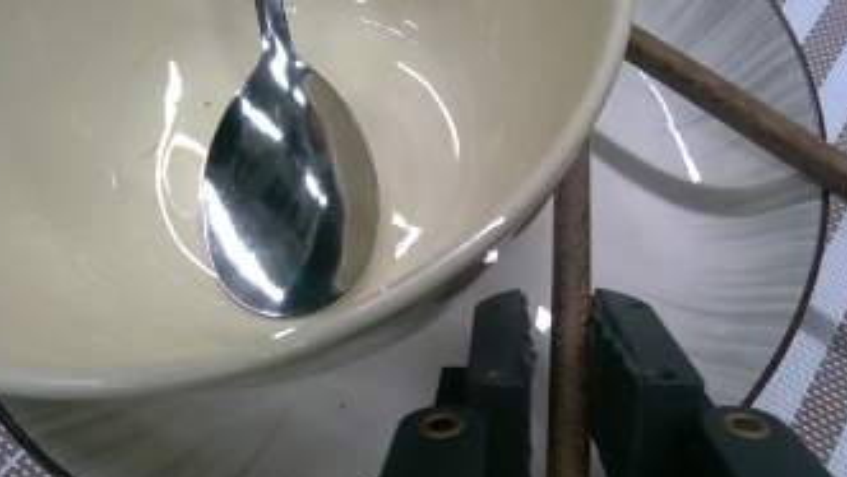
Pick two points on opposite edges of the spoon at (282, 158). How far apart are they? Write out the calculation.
Real span: about 3.0 cm
Opposite edges: (207, 158), (371, 158)
Span in the image = 371 - 207 = 164 px
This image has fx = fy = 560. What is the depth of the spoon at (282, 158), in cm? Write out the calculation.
Distance = focal length * real span / span in the image = 560 * 3.0 / 164 = 10.2 cm
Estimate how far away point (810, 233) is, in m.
0.112
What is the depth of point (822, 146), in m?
0.110
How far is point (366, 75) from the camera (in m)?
0.137
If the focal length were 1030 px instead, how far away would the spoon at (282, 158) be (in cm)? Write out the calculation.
Distance = focal length * real span / span in the image = 1030 * 3.0 / 164 = 18.8 cm
